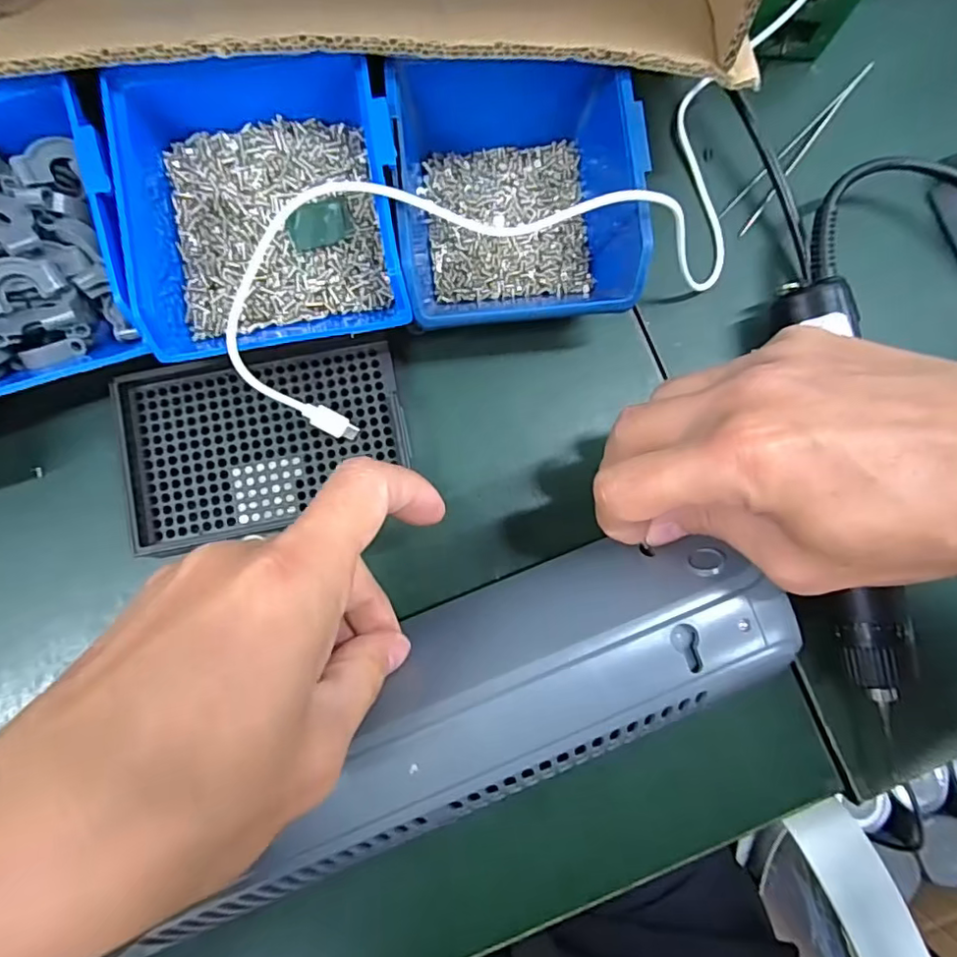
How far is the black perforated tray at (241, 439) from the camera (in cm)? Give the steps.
Edges: (124, 471), (407, 433)
True size across the view: about 14.0 cm
Size in pixels = sqrt((407 - 124)^2 + (471 - 433)^2) = 286 px
Focal length: about 570 px
Distance from the camera = focal length * true size / size in pixels = 570 * 14.0 / 286 = 27.9 cm
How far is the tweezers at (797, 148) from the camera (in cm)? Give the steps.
Edges: (873, 61), (738, 236)
True size across the view: about 12.4 cm
Size in pixels = sqrt((873 - 738)^2 + (236 - 61)^2) = 221 px
Distance from the camera = focal length * true size / size in pixels = 570 * 12.4 / 221 = 32.0 cm
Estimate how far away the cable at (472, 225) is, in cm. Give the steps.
Edges: (228, 356), (697, 159)
True size across the view: about 25.8 cm
Size in pixels = sqrt((697 - 228)^2 + (356 - 159)^2) = 509 px
Distance from the camera = focal length * true size / size in pixels = 570 * 25.8 / 509 = 28.9 cm
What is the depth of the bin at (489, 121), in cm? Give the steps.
Edges: (519, 60), (519, 321)
True size across the view: about 13.0 cm
Size in pixels = 321 - 60 = 261 px
Distance from the camera = focal length * true size / size in pixels = 570 * 13.0 / 261 = 28.4 cm
